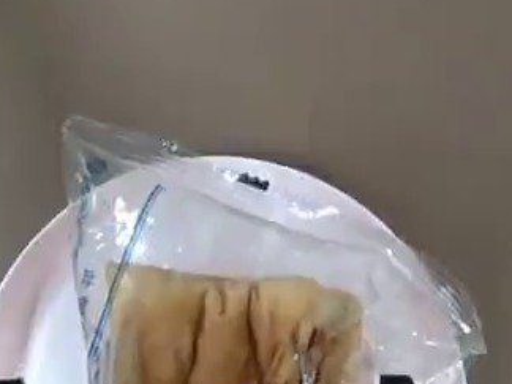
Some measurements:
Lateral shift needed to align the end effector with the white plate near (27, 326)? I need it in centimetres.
It's 8 centimetres left.
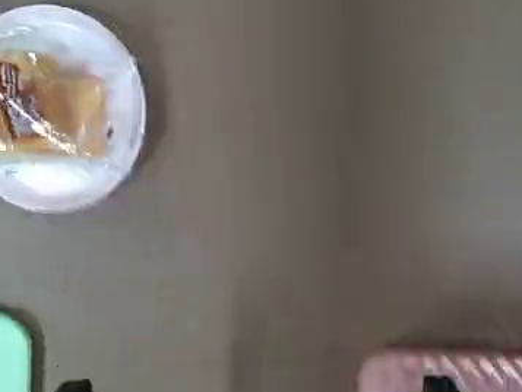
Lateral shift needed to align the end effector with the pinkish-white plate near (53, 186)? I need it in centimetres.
It's 22 centimetres left.
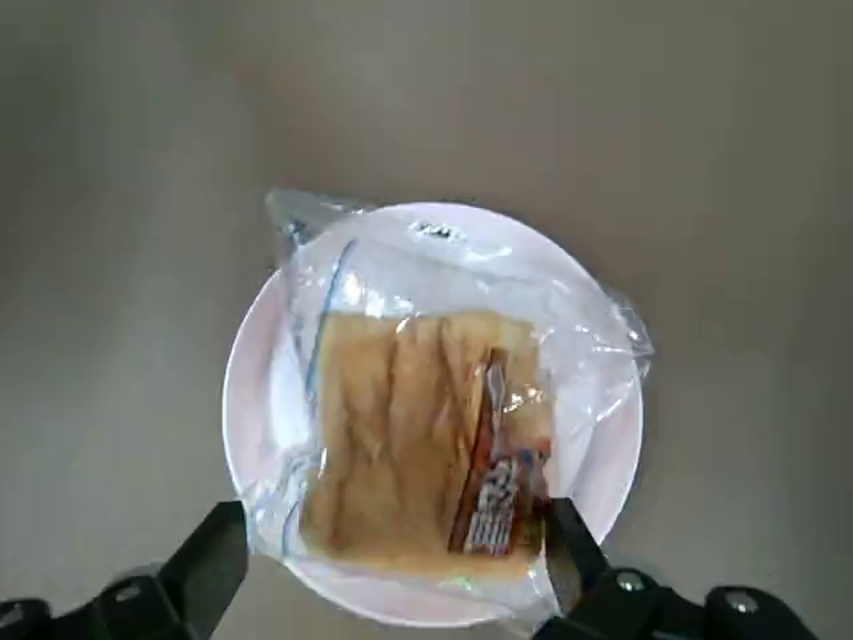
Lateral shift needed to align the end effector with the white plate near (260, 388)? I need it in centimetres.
It's 7 centimetres left.
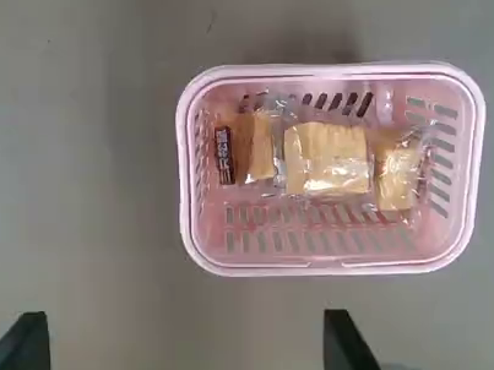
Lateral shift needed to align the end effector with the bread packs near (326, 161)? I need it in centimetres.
It's 12 centimetres right.
